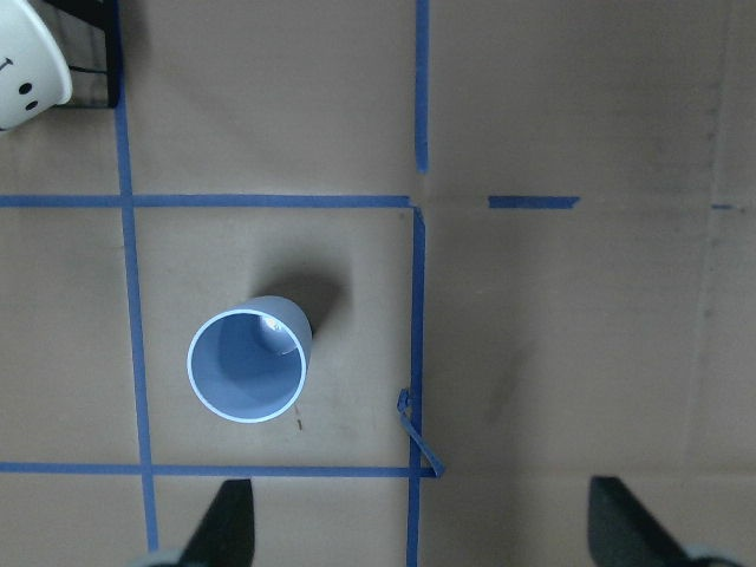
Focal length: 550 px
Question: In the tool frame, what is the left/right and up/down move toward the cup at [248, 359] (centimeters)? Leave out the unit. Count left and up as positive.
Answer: [+12.1, -3.4]

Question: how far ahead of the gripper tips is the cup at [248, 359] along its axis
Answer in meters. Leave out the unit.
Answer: 0.287

